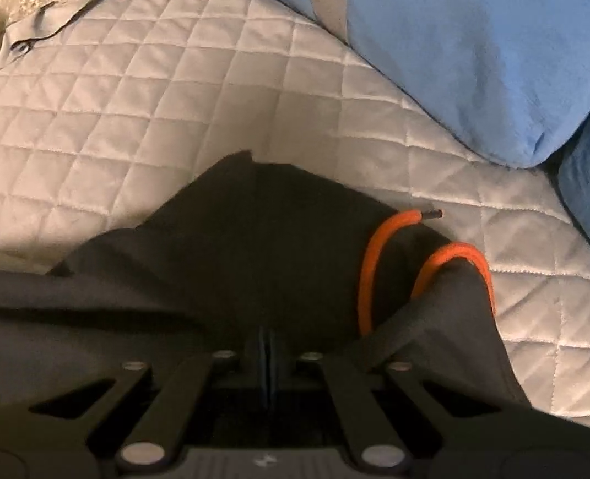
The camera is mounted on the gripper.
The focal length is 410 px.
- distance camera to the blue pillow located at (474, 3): 186 mm
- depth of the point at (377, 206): 223 mm
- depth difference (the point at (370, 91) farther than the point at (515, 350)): 96 mm
